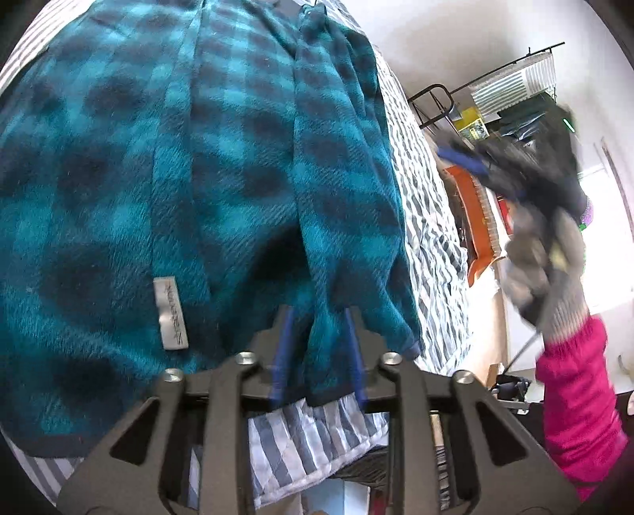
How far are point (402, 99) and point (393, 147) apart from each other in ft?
0.861

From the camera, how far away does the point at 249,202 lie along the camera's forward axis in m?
0.140

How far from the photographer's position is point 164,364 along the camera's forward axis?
75 millimetres

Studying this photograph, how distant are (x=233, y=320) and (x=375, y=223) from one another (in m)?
0.125

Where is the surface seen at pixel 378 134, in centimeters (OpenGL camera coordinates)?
(7.0, 13.6, -25.5)

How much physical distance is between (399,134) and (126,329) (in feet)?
1.404

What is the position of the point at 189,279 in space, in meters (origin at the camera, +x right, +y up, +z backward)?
(-0.053, -0.012, -0.090)

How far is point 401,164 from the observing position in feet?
1.062

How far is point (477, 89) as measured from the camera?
1321 mm

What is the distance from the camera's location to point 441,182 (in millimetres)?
445

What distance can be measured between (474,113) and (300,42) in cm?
225.8

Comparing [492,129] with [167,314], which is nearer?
[167,314]

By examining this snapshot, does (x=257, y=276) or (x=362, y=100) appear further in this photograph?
(x=362, y=100)

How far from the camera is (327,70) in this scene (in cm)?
22.3

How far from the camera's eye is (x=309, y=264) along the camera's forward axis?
150 mm

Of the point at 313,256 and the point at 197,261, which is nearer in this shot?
the point at 197,261

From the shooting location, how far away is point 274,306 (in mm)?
137
